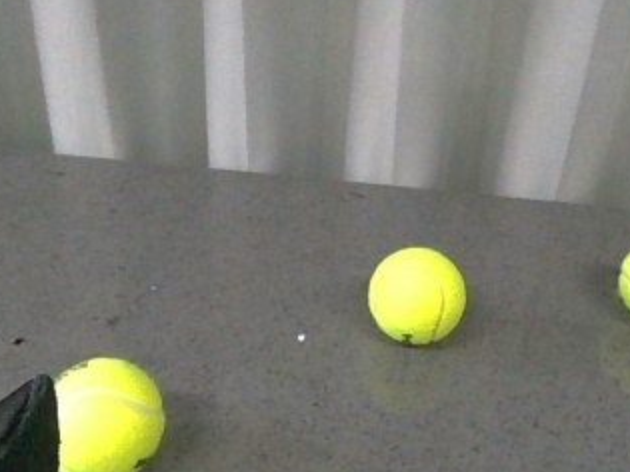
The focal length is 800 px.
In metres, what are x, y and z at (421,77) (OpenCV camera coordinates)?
(0.093, -0.140, 0.708)

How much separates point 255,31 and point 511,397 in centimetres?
38.3

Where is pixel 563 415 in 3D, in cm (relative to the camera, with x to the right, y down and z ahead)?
(15.7, 11.3, 50.5)

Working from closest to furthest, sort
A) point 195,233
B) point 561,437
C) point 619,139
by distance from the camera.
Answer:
point 561,437
point 195,233
point 619,139

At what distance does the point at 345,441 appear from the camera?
473 millimetres

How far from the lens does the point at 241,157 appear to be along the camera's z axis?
77.0 cm

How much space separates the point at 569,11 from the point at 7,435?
664 mm

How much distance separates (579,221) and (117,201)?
421 mm

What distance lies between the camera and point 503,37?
2.270 ft

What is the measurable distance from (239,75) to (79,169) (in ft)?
0.594

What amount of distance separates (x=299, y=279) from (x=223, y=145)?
0.679 feet

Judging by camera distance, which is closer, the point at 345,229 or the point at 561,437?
the point at 561,437

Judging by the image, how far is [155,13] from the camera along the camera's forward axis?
71.3cm

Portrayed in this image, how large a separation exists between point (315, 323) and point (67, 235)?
23.0cm

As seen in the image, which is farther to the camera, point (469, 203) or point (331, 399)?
point (469, 203)

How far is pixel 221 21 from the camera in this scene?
70.0 centimetres

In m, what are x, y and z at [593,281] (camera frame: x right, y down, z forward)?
(0.224, 0.036, 0.647)

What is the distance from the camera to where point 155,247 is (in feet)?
2.125

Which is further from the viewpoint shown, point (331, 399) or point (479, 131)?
point (479, 131)

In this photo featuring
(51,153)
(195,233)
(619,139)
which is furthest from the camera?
(51,153)

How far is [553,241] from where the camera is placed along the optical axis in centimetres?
70.3

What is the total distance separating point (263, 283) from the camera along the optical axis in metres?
0.610

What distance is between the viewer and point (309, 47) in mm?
710
